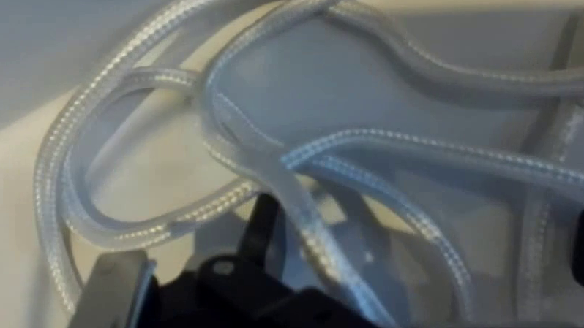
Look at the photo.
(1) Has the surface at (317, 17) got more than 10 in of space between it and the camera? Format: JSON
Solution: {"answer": false}
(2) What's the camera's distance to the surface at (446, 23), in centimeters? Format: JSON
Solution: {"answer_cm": 15.7}
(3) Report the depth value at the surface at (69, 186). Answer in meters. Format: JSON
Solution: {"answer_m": 0.179}
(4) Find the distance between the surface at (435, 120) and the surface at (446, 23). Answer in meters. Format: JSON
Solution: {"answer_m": 0.029}
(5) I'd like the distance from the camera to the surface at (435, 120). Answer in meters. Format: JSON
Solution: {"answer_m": 0.160}
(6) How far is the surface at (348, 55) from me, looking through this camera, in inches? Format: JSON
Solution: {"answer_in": 6.4}
